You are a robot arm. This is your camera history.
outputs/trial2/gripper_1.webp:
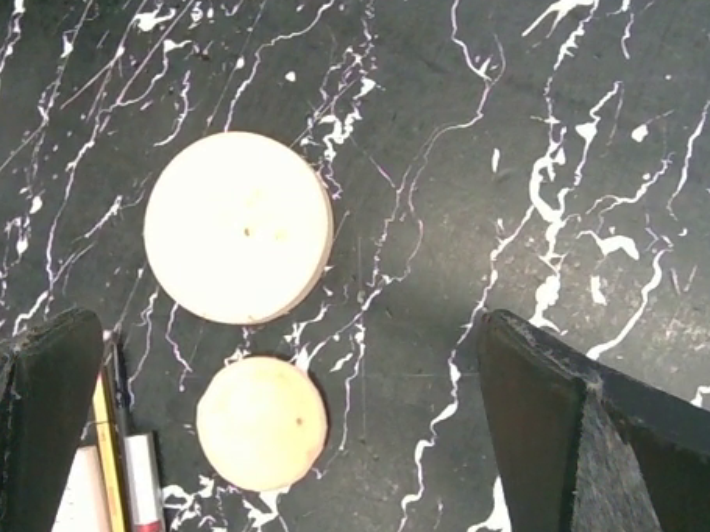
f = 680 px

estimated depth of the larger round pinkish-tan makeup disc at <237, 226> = 0.304 m.
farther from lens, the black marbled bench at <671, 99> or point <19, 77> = Point <19, 77>.
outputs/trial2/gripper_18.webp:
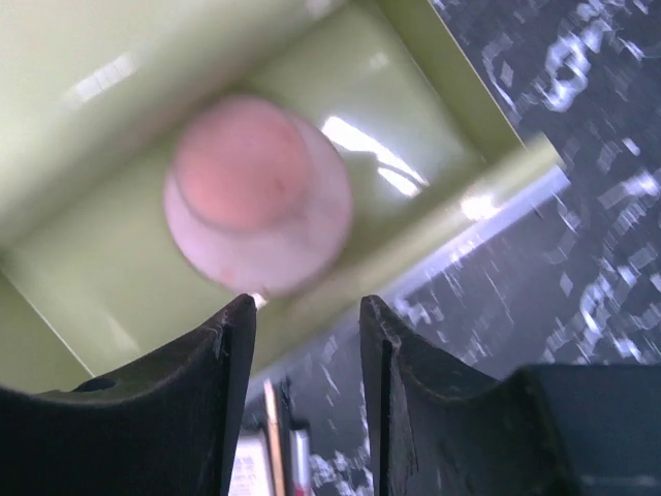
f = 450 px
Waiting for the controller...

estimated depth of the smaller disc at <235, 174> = 0.192 m.
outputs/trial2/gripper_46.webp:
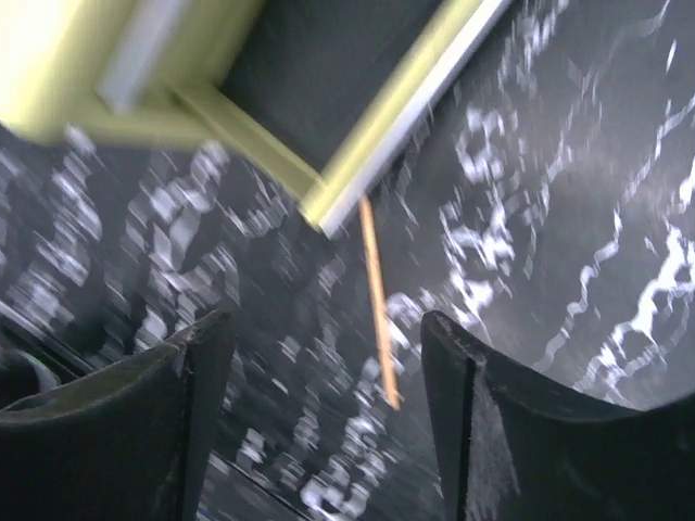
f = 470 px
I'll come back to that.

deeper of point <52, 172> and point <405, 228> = Point <52, 172>.
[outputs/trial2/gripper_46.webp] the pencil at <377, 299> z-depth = 0.338 m.
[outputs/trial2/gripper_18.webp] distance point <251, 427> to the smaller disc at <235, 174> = 0.204 m.
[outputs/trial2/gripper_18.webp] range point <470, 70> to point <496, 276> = 0.172 m.
